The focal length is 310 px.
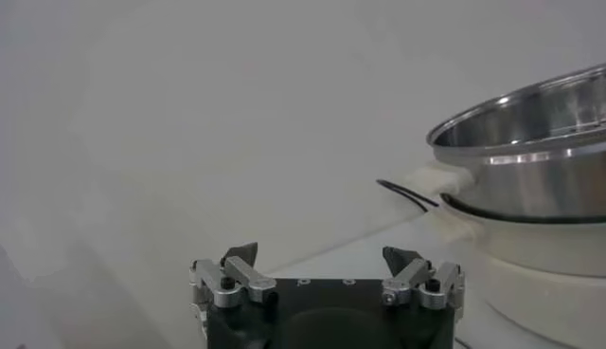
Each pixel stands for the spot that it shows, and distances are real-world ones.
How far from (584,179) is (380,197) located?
17.92 inches

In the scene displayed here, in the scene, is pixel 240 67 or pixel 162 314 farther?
pixel 162 314

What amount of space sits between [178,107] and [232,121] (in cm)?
10.5

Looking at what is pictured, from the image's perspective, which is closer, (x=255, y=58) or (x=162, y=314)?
(x=255, y=58)

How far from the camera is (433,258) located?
0.553 m

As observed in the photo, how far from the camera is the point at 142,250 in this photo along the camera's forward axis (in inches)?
25.68

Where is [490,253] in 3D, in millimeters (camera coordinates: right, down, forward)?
(203, 85, 339)

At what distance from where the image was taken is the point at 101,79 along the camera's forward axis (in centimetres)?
57.6

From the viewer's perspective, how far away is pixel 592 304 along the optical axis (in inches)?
11.03

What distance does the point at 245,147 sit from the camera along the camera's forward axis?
631 millimetres

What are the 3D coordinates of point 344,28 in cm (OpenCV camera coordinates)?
(7.7, -28.4, 60.2)

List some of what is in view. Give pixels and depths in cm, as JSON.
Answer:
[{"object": "steamer", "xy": [530, 161], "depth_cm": 26.0}]

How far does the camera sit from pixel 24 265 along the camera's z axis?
632 millimetres

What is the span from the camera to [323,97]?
24.66 inches

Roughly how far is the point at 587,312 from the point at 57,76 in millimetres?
831

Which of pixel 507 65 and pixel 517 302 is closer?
pixel 517 302

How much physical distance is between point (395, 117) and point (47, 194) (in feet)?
2.356

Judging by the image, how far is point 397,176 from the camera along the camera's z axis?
68.3 cm
